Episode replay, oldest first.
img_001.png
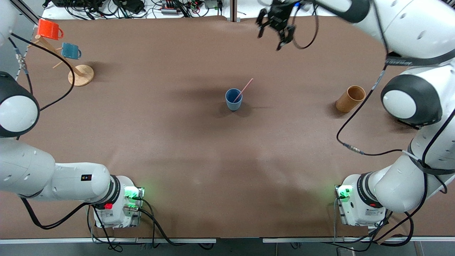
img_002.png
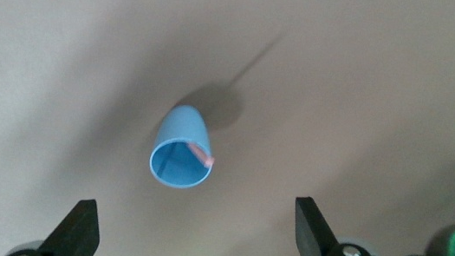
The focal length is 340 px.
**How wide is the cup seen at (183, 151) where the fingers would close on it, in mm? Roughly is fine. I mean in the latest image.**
72

